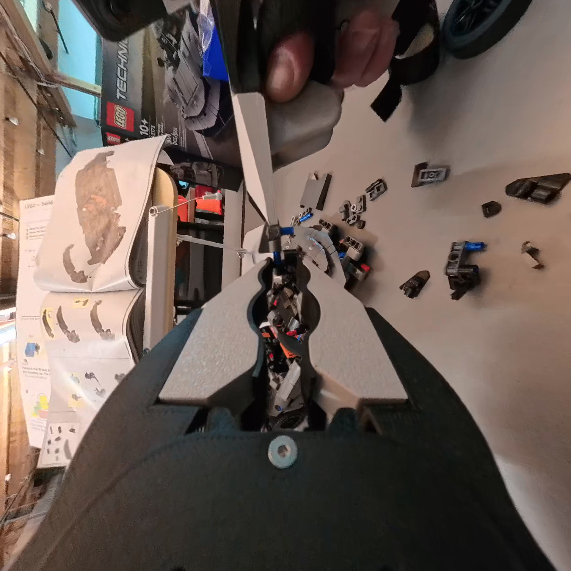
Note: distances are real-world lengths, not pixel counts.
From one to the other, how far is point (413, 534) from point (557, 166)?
17.3 centimetres

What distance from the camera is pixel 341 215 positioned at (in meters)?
0.259

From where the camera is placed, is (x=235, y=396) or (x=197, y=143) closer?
(x=235, y=396)

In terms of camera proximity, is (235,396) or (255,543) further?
(235,396)

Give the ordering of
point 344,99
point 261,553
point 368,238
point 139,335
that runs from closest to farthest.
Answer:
point 261,553, point 368,238, point 344,99, point 139,335

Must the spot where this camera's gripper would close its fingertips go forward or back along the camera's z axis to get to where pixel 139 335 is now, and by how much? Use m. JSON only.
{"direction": "forward", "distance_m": 0.170}

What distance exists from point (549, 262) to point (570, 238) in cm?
1.3

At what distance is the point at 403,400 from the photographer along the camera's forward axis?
0.063 meters

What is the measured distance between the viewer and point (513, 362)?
13.2 centimetres

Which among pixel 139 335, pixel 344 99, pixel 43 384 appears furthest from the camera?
pixel 43 384

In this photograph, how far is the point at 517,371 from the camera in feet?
0.428

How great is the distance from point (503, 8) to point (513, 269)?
14.2 centimetres

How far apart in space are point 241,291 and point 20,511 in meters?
7.883

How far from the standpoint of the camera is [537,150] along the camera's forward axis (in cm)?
12.7

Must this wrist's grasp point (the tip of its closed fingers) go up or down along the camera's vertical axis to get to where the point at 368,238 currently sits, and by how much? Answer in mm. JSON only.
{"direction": "up", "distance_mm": 29}

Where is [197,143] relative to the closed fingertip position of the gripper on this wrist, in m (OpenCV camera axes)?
(-0.177, -0.268, 0.328)

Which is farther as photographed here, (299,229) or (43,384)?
(43,384)

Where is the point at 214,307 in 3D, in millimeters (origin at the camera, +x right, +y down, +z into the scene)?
(-28, 9, 94)

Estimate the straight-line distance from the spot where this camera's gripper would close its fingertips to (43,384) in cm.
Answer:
50.5

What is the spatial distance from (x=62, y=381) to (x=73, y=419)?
5.9cm

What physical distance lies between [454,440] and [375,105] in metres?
0.227

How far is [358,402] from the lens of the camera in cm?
6.2

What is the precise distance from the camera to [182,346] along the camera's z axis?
0.254 ft

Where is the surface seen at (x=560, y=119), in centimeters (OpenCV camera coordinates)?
(13.7, -8.3, 12.0)

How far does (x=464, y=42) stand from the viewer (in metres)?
0.146

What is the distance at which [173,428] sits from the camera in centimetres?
5.7

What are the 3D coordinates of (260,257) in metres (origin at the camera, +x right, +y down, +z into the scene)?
(-0.045, -0.052, 0.438)
